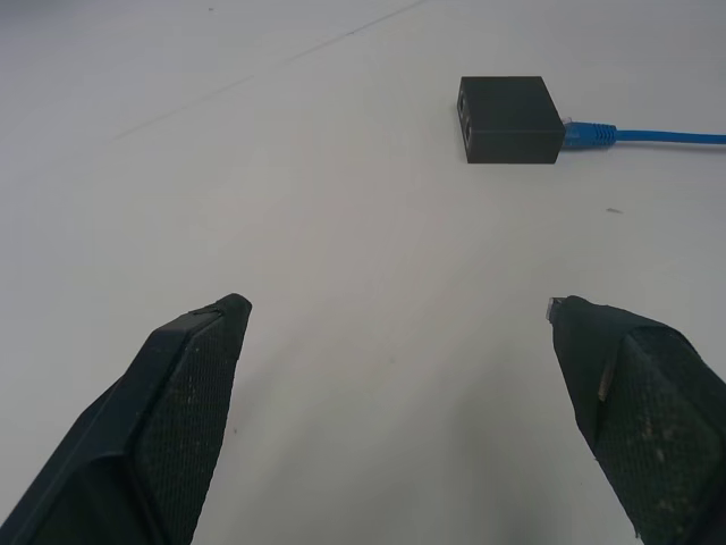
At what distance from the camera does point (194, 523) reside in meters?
0.071

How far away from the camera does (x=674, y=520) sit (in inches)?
2.45

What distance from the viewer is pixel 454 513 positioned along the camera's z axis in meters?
0.113

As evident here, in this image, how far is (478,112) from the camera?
218 mm

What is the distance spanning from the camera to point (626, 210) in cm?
19.4

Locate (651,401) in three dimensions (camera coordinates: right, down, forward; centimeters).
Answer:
(4.3, 1.9, 6.6)

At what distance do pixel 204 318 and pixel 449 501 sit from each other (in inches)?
3.16

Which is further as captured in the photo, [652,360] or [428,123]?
[428,123]

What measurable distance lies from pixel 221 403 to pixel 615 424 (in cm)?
7.0

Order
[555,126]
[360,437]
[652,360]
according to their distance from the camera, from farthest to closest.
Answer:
[555,126], [360,437], [652,360]

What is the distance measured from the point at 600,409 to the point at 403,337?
0.084 meters

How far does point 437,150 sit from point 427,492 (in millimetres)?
165

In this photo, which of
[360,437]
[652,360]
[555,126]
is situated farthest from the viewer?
[555,126]

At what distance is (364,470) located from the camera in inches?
4.98

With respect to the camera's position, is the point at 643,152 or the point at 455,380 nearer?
the point at 455,380

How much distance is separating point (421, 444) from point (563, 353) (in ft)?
0.184

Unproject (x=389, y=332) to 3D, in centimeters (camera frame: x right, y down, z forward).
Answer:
(0.9, 2.0, 15.9)

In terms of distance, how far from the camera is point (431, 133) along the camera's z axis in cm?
23.8

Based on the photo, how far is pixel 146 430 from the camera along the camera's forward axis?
0.193 feet

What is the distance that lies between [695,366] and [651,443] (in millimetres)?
13

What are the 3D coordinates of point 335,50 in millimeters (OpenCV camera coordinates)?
(-20, -155, 307)

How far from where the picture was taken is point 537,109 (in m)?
0.217

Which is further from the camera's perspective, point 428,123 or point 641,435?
point 428,123
